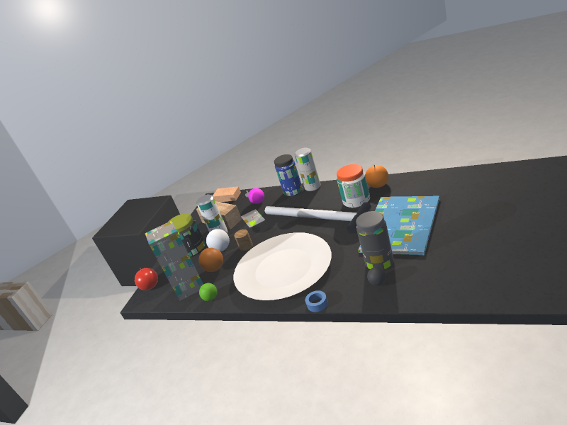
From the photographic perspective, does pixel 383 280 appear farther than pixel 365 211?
No

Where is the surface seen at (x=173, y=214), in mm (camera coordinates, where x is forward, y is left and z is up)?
(2877, 664, -11)

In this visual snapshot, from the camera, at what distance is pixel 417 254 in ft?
3.735

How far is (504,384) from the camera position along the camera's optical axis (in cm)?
168.7

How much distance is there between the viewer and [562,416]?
1542 millimetres

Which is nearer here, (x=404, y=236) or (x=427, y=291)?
(x=427, y=291)

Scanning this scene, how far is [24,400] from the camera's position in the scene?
2312 mm

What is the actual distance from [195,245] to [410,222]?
611mm

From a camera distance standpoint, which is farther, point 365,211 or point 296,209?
point 296,209

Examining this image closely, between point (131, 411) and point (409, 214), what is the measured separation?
153.5 centimetres

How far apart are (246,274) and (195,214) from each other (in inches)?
17.87

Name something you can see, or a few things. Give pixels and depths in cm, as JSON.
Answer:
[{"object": "jar", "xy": [353, 185], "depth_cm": 133.4}, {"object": "plate", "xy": [282, 266], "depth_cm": 124.3}, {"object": "cylinder", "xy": [243, 239], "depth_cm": 134.1}, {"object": "book", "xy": [408, 222], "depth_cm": 123.8}]

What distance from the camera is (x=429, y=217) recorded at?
122.7 centimetres

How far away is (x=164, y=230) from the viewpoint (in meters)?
1.189

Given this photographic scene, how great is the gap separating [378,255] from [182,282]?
19.81 inches

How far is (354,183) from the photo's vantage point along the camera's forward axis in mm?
1331

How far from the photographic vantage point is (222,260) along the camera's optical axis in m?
1.300

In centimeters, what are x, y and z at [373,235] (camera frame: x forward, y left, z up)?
(106.8, -20.1, -5.2)
